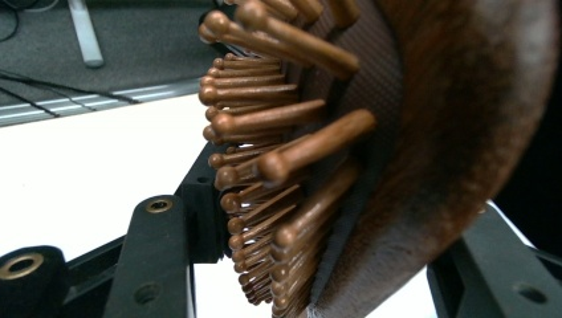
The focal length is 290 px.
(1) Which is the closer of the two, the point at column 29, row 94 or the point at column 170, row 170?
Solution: The point at column 170, row 170.
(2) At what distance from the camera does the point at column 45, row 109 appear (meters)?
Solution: 1.04 m.
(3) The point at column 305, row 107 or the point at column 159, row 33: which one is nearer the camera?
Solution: The point at column 305, row 107.
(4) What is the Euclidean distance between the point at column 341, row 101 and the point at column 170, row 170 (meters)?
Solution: 0.33 m.
